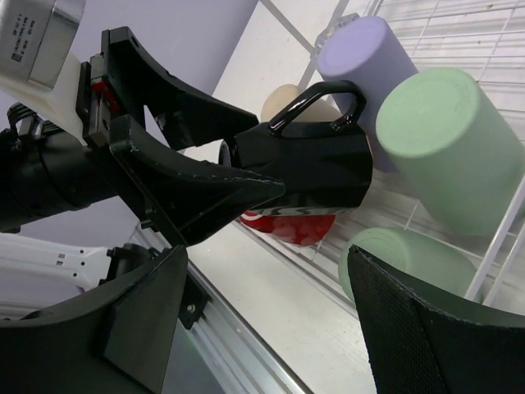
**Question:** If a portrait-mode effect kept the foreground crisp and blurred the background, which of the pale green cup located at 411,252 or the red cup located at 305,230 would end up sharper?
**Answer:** the pale green cup

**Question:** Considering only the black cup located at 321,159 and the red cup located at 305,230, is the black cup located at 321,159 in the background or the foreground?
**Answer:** the foreground

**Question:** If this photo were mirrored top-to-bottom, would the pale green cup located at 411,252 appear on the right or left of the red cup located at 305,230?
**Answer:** right

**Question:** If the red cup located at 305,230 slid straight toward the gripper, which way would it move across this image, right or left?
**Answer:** left

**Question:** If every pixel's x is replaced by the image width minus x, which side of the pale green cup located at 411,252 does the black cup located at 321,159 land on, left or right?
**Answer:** right

